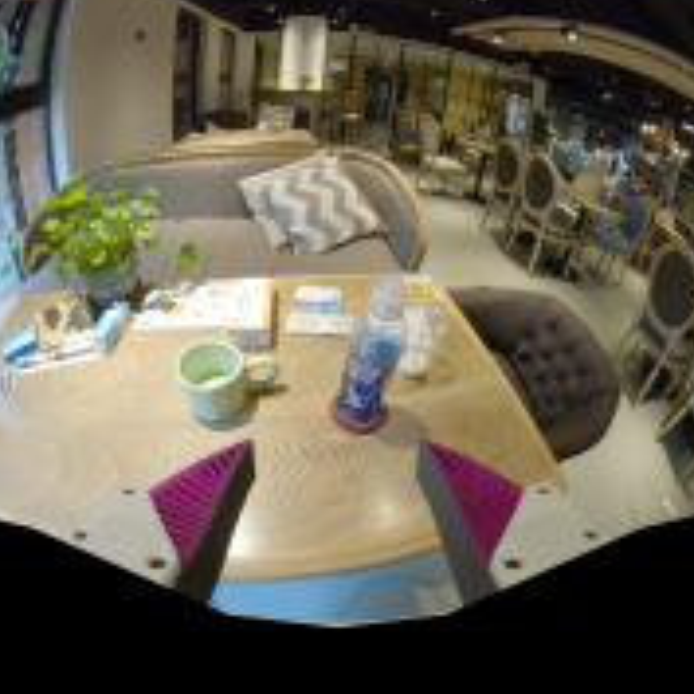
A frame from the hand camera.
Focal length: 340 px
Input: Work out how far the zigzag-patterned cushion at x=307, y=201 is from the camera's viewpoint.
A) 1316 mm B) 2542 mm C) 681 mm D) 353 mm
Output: A
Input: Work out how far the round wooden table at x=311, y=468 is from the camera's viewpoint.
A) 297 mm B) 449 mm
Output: B
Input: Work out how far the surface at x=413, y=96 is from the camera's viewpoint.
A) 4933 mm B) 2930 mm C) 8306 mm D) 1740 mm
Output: A
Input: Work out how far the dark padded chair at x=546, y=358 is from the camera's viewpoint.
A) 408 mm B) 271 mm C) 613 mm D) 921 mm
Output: D
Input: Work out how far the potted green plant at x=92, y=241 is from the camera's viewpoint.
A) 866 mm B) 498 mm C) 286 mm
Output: B
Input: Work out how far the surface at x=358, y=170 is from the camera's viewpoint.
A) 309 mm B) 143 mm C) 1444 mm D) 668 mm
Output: C
